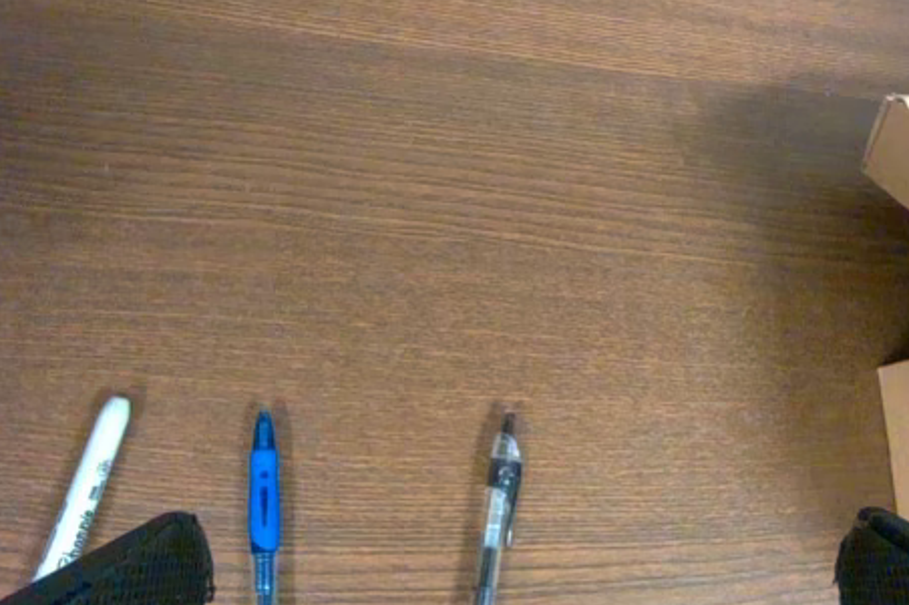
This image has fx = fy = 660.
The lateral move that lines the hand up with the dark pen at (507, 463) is 1.1 cm left.
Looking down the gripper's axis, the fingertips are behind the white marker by 11.6 cm.
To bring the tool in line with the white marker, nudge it left.
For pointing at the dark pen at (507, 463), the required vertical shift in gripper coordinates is down.
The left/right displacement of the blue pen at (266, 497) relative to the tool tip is 10.9 cm left.
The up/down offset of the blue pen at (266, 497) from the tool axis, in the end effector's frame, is 11.2 cm down.
